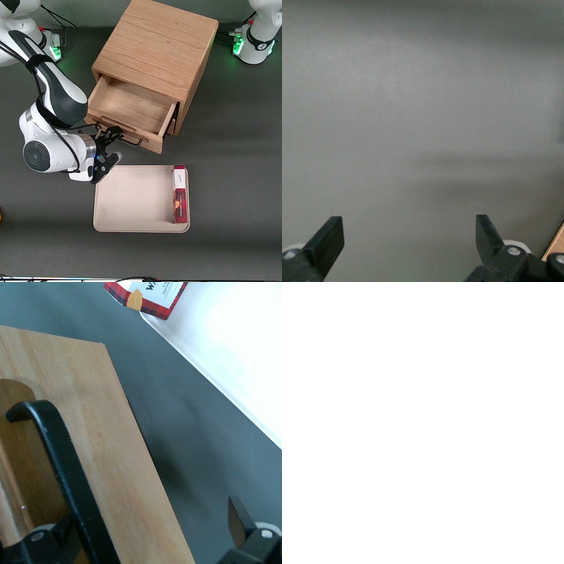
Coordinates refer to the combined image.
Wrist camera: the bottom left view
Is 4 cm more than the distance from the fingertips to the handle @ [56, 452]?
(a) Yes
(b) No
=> b
